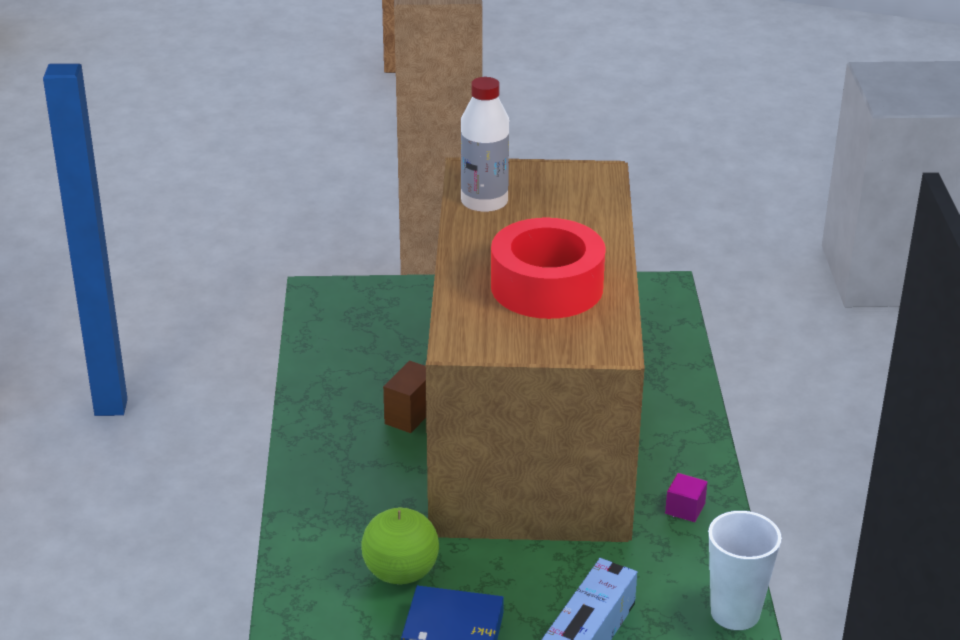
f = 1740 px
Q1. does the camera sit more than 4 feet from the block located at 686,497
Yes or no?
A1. yes

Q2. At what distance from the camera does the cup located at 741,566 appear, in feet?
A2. 5.3

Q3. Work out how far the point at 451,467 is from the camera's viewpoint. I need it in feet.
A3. 5.7

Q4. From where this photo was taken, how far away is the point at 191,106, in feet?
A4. 14.6

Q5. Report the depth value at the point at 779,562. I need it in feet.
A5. 10.0

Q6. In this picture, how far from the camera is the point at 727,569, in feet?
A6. 5.4

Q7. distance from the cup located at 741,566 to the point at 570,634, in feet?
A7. 0.6

